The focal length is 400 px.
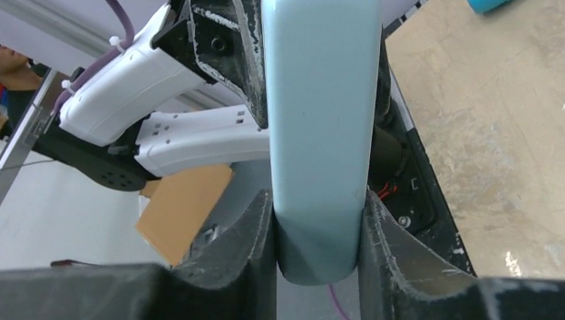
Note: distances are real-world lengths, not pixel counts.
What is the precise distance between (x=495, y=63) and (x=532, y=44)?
4.1 centimetres

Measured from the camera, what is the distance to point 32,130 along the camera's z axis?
105.0 centimetres

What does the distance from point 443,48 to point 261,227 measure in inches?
18.46

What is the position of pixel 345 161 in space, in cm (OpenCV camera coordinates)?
(1.8, 0.0, 10.8)

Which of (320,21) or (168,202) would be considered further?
(168,202)

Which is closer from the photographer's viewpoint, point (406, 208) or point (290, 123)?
point (290, 123)

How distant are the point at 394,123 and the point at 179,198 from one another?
45.0cm

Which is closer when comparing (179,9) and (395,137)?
(179,9)

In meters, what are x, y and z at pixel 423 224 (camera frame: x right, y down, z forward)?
(0.150, 0.068, 0.405)

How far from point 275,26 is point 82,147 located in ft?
1.283

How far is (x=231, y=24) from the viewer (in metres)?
0.163

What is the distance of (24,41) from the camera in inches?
33.06

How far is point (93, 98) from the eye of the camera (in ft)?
1.247

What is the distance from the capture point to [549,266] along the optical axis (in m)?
0.298

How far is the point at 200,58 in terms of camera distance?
0.176 meters

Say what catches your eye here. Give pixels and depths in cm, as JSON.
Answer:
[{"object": "light blue bar", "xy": [318, 99], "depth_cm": 9.8}]

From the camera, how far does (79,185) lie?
2.713 metres

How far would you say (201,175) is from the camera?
0.753 metres
